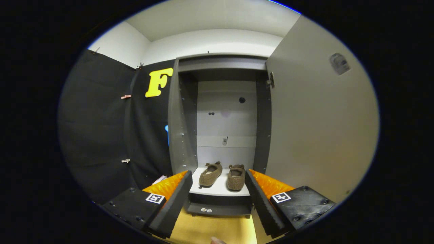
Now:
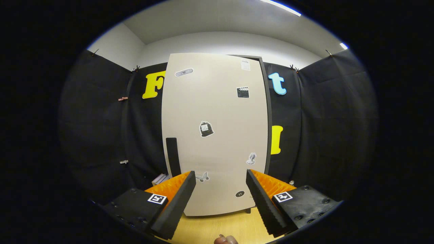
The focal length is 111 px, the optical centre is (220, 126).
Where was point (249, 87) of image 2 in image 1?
moved
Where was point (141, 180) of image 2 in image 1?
[142, 179]
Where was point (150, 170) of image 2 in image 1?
[151, 170]
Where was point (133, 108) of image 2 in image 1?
[136, 107]
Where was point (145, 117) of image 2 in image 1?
[148, 116]
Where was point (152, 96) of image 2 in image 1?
[155, 95]
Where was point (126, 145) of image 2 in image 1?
[129, 144]
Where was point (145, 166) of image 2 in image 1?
[147, 165]
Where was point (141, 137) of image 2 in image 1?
[144, 136]
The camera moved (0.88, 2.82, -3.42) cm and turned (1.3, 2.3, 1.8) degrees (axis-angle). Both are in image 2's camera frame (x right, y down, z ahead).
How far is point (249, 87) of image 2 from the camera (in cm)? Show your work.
Match in image 1: it moved, so can't triangulate
Estimated depth ≈ 33.7 cm
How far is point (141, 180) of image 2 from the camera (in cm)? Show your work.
Match in image 1: (142, 179)
Lens distortion: too large to triangulate
Estimated depth ≈ 72.7 cm
